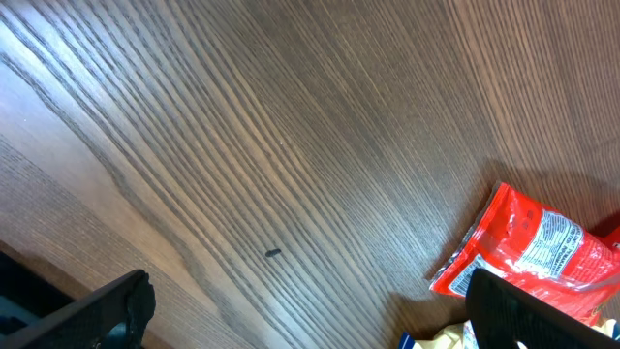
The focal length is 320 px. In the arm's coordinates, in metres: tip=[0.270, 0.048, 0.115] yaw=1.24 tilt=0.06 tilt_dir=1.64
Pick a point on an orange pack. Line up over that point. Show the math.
Orange pack: pixel (524, 242)
Where the gripper would land: (299, 145)
Offset right in the picture ≈ 0.170 m
Offset up in the picture ≈ -0.075 m
Picture right, in the arm's axes = (cos(yaw), sin(yaw)) = (cos(1.24), sin(1.24)) = (0.325, 0.946)
Picture up, in the arm's axes = (-sin(yaw), cos(yaw)) = (-0.946, 0.325)
Move = offset right × picture right + offset up × picture up = 0.170 × (0.325, 0.946) + (-0.075) × (-0.946, 0.325) = (0.126, 0.136) m
Goal = tip + move = (0.270, 0.048) + (0.126, 0.136) = (0.396, 0.184) m
Length of the move = √(0.126² + 0.136²) = 0.185 m
Already lined up (within 0.02 m)? 0.185 ≥ 0.02, so no
